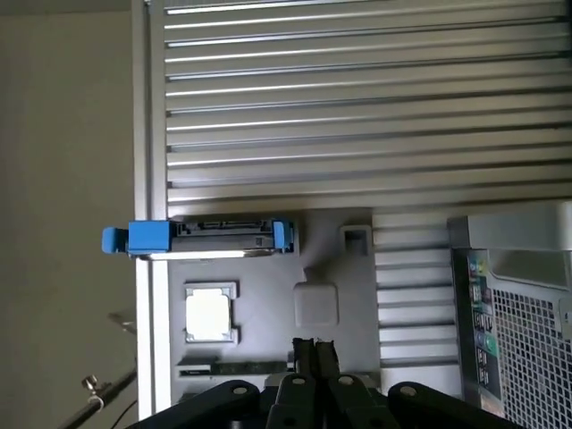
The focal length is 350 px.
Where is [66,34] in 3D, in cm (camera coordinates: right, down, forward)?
(-82.1, -69.1, 130.4)

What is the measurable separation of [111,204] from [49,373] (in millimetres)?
623

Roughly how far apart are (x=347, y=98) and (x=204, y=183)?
0.183 meters

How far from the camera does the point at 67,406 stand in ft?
3.936

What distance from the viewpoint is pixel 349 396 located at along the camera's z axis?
0.096 m

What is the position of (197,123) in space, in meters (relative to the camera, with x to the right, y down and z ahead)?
(-0.098, -0.105, 0.390)

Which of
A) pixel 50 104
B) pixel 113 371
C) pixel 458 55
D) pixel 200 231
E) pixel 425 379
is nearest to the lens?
pixel 200 231

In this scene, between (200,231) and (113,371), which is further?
(113,371)

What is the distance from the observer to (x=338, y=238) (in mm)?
368

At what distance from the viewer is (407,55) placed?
387mm

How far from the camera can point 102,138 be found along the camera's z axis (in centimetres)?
126.8

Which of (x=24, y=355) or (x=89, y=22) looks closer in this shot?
(x=24, y=355)

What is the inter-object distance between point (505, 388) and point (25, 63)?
1.705 m

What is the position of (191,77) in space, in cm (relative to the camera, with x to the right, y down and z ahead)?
(-10.6, -16.0, 39.7)

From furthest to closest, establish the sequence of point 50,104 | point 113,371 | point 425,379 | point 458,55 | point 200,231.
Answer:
point 50,104 → point 113,371 → point 458,55 → point 425,379 → point 200,231

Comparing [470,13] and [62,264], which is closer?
[470,13]

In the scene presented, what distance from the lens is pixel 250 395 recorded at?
0.098 meters

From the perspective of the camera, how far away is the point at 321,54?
0.391 meters

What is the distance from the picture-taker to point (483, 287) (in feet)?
1.052

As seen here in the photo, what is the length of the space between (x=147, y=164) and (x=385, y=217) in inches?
10.50

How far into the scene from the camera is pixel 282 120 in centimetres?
38.7

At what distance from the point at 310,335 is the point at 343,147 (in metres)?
0.202

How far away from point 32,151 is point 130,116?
390 mm
